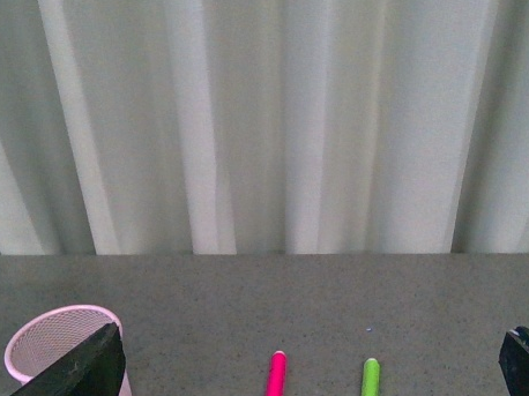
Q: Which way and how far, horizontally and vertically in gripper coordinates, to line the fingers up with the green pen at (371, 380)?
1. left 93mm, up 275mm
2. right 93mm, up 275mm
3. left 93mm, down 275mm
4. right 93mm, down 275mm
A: 4
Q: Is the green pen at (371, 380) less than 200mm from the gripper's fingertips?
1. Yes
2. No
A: 2
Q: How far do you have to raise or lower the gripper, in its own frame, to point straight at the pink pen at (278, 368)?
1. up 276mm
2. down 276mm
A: 2
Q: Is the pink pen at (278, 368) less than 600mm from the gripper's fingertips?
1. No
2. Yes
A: 2
